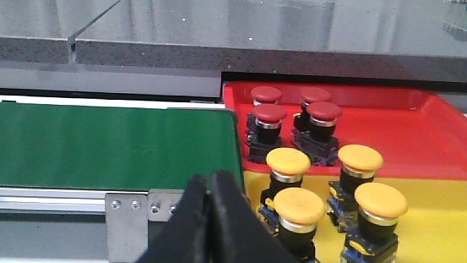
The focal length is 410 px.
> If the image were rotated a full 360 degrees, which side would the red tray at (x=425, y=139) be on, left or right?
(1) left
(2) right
2
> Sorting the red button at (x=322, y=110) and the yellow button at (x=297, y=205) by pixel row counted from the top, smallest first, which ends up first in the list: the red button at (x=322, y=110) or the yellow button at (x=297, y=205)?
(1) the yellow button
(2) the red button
2
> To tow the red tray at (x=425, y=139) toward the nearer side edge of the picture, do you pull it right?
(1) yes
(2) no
1
